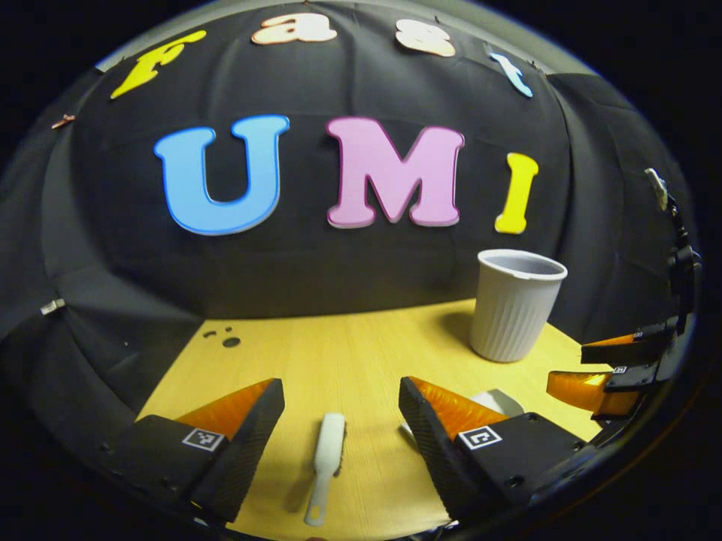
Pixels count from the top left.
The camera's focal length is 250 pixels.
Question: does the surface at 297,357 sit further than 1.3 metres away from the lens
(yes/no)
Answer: No

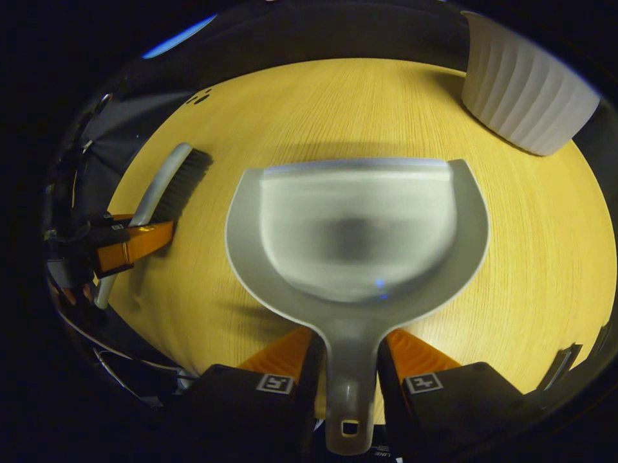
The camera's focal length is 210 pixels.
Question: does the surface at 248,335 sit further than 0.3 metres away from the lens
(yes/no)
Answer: No

